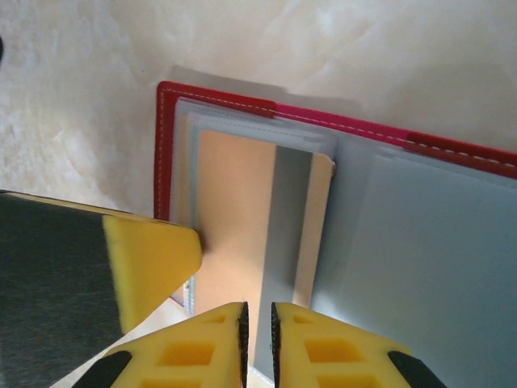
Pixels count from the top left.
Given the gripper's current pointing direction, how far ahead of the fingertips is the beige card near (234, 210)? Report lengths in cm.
3.4
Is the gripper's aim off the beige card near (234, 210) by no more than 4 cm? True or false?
true
